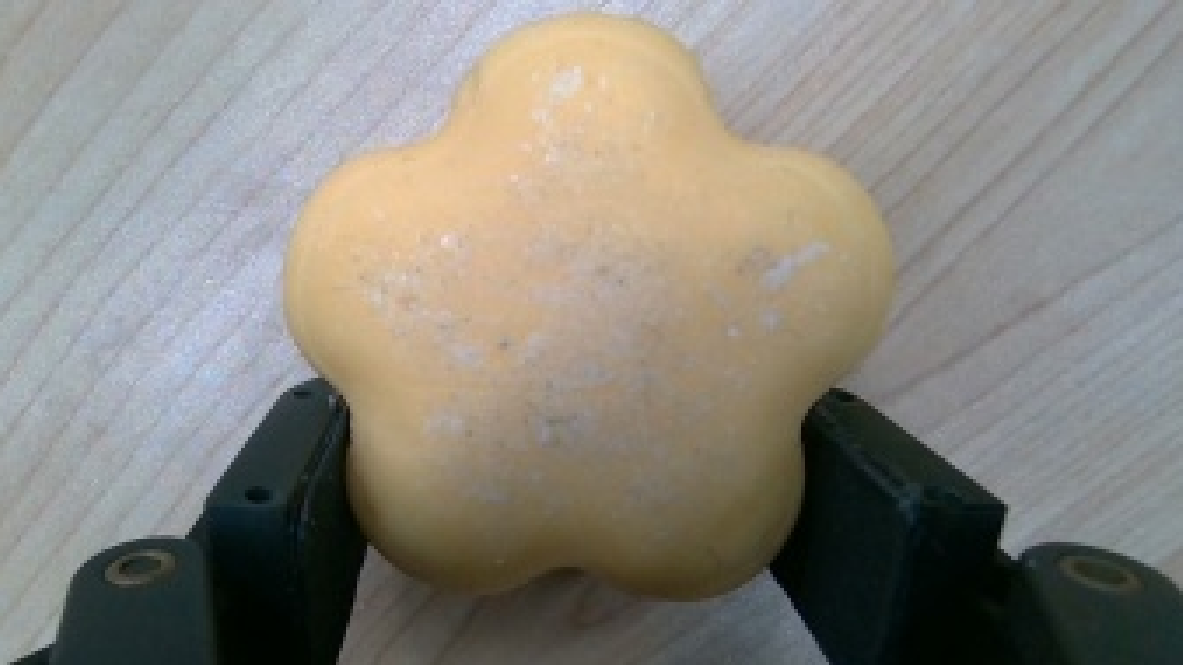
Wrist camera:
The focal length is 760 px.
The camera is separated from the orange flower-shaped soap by 6.5 centimetres.
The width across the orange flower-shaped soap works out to 5.3 centimetres.
